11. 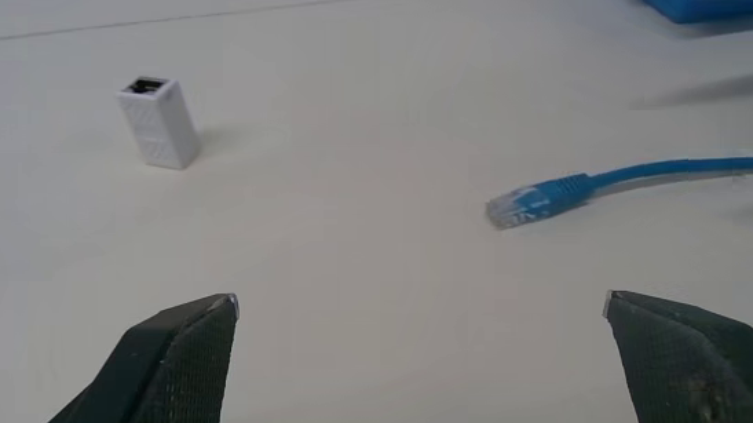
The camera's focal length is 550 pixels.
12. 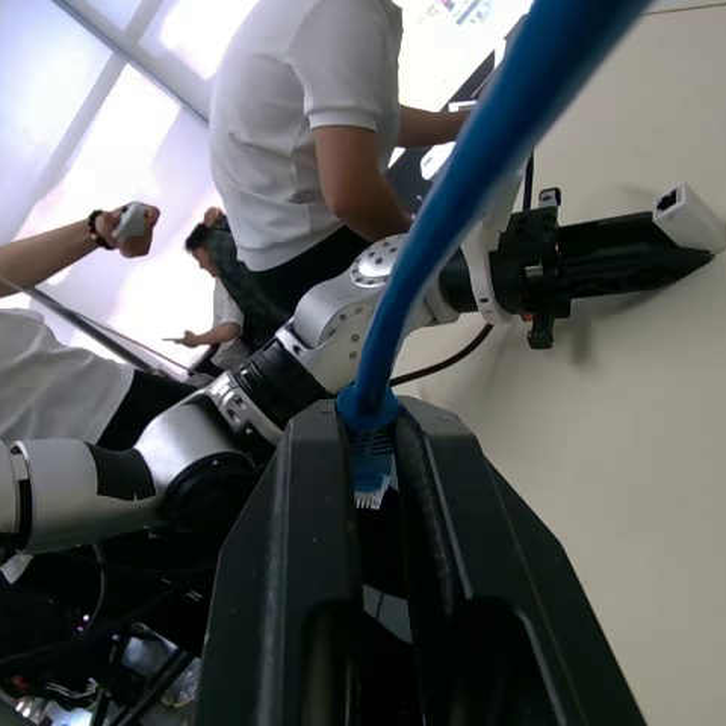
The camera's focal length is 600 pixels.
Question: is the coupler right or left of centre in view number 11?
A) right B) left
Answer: B

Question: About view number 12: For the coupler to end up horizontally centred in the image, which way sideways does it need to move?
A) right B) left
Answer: B

